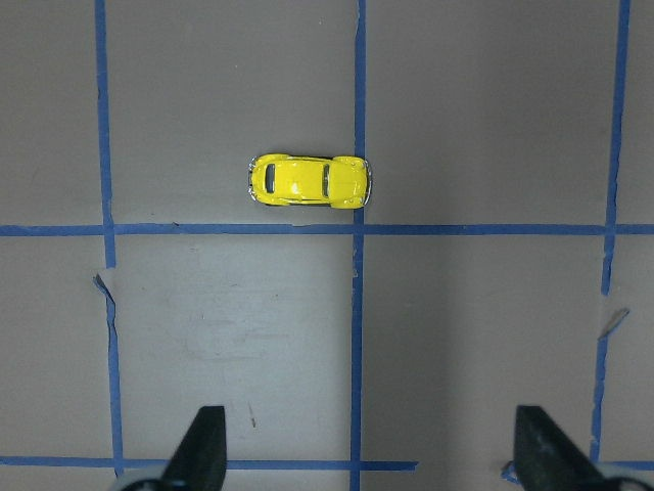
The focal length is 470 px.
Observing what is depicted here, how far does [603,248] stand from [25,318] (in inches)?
22.49

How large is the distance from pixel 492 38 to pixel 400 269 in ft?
0.757

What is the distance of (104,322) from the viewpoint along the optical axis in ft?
1.534

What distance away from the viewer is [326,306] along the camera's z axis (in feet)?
1.523

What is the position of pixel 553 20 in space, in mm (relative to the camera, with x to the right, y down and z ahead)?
(204, -206, 434)

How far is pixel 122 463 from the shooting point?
19.03 inches

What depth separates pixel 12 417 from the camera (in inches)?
18.86

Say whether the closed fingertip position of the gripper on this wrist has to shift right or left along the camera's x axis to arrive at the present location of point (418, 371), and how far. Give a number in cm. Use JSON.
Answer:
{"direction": "right", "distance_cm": 7.5}

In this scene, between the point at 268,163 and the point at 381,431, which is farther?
the point at 381,431

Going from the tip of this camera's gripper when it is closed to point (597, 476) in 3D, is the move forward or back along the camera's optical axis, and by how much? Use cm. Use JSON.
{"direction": "back", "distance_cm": 5.0}

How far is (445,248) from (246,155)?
0.210 metres

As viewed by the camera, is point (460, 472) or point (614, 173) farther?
point (460, 472)

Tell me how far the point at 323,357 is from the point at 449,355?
0.124 meters

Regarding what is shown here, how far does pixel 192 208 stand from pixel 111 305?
126 millimetres

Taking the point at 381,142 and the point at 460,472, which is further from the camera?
the point at 460,472

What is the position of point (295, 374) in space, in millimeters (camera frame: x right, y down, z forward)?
(-36, 130, 472)

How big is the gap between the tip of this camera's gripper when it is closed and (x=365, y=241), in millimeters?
304

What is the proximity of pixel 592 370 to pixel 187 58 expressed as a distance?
1.622 ft

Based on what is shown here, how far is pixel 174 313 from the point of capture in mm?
466

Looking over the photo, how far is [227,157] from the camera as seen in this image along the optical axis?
0.451 metres

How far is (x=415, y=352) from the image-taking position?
0.468 m

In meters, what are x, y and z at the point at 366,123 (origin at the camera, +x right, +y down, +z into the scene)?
(0.033, -0.115, 0.446)

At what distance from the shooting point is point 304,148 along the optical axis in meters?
0.450

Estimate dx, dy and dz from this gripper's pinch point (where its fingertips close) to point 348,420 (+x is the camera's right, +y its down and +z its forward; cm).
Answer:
(0.6, 11.9, 31.6)

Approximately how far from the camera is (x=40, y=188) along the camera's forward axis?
1.491 ft
